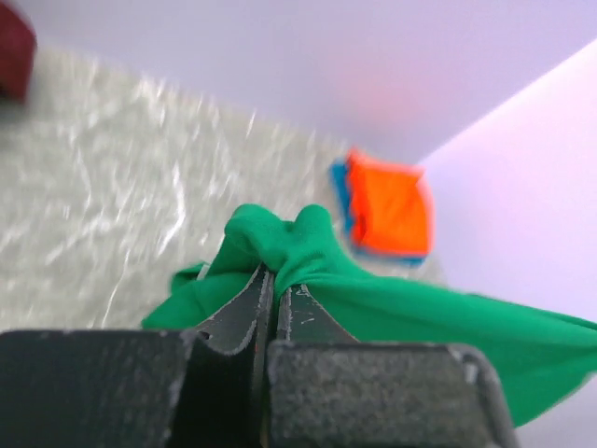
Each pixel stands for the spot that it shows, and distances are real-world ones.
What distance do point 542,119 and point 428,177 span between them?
286 mm

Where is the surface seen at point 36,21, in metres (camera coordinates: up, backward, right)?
(0.287, -0.507, -0.365)

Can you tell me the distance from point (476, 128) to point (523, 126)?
110 millimetres

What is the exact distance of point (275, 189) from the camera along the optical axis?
67.9cm

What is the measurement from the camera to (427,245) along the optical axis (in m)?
0.792

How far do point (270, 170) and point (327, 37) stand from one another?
0.814 ft

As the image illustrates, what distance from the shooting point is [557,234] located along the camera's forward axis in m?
0.722

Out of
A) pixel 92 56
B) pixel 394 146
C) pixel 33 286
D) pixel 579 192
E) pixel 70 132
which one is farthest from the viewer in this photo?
pixel 394 146

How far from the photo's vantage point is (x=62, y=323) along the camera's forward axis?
39.0cm

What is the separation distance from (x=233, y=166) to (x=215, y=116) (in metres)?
0.109

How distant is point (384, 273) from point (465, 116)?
43.7cm

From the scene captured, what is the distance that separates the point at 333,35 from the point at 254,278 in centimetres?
59.7

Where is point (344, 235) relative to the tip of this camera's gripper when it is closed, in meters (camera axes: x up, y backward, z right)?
(-0.001, -0.583, 0.101)

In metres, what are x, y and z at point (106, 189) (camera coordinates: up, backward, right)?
(0.049, -0.485, -0.254)

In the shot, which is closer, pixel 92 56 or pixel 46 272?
pixel 46 272

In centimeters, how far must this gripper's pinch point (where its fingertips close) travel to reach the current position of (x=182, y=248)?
39.6

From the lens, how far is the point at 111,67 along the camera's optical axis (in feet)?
1.900

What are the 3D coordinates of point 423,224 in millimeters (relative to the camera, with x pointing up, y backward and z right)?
(4, -792, 273)

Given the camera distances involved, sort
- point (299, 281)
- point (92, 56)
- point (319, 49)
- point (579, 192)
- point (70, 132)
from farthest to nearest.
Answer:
1. point (579, 192)
2. point (319, 49)
3. point (92, 56)
4. point (70, 132)
5. point (299, 281)

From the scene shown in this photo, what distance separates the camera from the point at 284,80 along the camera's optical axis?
67.7cm

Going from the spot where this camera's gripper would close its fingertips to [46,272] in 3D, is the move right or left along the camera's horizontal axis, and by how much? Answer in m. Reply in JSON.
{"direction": "left", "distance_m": 0.274}

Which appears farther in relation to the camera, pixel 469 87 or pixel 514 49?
pixel 469 87

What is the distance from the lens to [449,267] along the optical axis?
0.896m

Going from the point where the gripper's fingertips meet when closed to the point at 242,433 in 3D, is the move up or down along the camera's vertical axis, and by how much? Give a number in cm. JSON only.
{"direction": "down", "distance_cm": 2.0}

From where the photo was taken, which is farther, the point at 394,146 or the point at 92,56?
the point at 394,146

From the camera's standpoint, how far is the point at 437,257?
0.921 m

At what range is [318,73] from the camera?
676 millimetres
